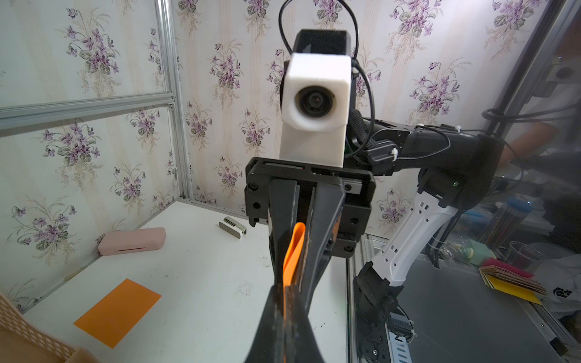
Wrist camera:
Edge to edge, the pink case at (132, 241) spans 0.07 metres.
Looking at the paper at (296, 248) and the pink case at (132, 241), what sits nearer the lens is the paper.
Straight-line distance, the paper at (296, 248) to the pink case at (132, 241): 0.72 metres.
